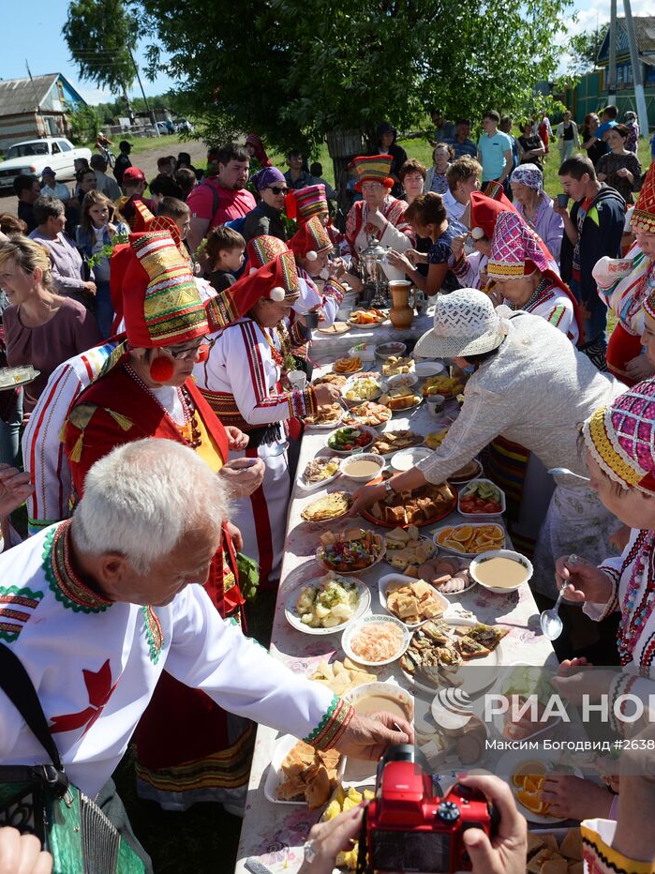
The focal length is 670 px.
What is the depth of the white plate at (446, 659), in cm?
239.5
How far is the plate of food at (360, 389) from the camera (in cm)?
518.4
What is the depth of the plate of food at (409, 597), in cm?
279.9
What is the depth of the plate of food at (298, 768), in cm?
209.4
